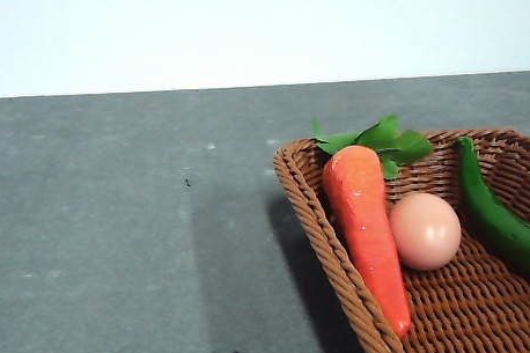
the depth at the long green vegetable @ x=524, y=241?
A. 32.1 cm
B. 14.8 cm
A.
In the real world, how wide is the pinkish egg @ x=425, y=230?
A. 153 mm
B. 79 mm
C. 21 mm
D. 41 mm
D.
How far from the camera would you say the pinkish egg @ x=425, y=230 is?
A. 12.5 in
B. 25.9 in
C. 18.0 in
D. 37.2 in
A.
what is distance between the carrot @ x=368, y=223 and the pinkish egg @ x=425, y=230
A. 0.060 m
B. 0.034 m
B.
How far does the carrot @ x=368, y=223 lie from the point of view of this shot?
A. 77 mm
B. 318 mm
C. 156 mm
B.
